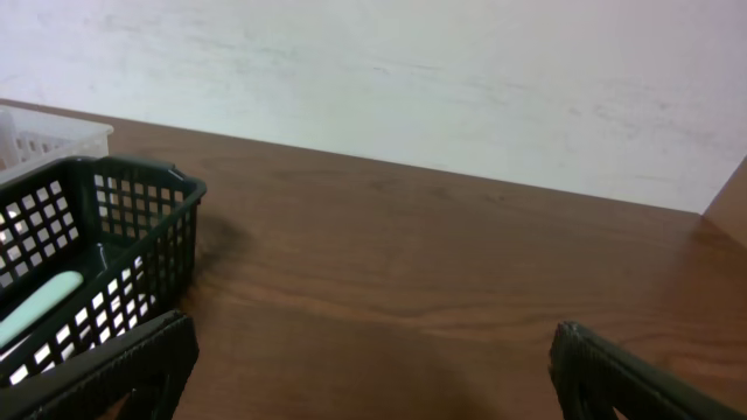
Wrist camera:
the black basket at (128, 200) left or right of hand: Left
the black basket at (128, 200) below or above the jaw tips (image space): Above
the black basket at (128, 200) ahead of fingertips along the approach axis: 24.3 cm
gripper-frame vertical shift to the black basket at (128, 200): 6.5 cm down
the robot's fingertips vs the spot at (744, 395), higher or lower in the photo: Higher
